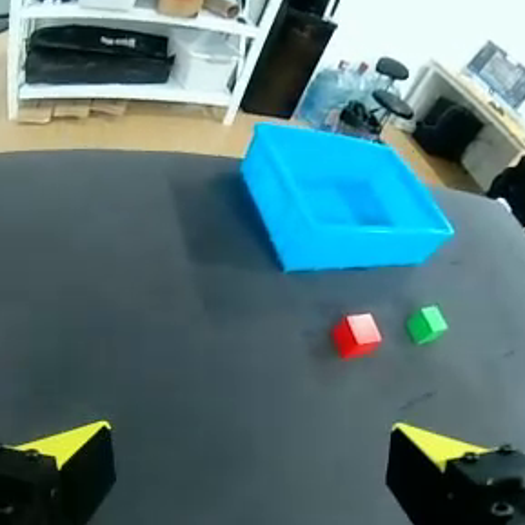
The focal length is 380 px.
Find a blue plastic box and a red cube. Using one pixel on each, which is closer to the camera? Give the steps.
Blue plastic box: pixel (338, 200), depth ≈ 48.7 cm
Red cube: pixel (355, 335), depth ≈ 33.1 cm
Compare the depths: 33.1 < 48.7
Answer: red cube
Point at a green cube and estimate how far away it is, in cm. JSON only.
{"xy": [427, 326], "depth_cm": 37.6}
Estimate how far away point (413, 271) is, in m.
0.464
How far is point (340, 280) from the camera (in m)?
0.404
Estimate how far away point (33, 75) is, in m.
1.282
